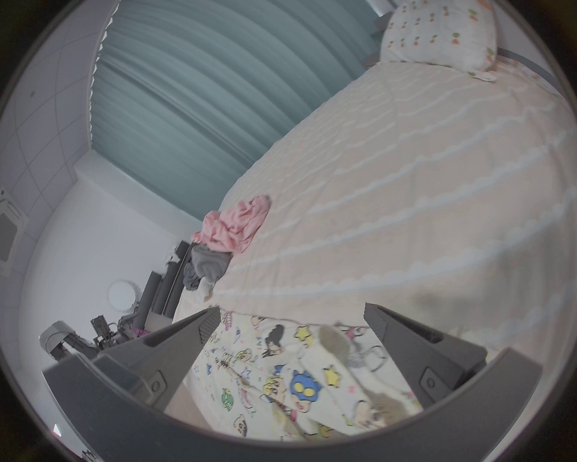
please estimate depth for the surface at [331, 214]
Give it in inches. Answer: Roughly 10.7in.
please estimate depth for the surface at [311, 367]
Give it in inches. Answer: Roughly 5.1in.
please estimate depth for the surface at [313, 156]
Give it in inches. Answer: Roughly 17.8in.
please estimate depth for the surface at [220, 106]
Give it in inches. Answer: Roughly 42.3in.
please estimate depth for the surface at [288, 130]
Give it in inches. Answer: Roughly 48.7in.
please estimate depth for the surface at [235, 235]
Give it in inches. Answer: Roughly 19.0in.
